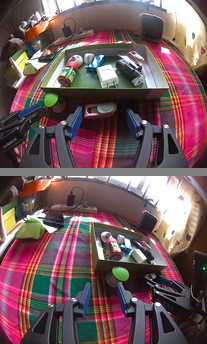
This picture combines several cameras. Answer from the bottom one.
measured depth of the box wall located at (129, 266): 15.8 cm
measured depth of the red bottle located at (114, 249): 16.4 cm
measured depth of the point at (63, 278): 12.8 cm
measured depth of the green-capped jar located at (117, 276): 12.6 cm
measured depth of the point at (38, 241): 15.5 cm
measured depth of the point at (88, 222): 27.2 cm
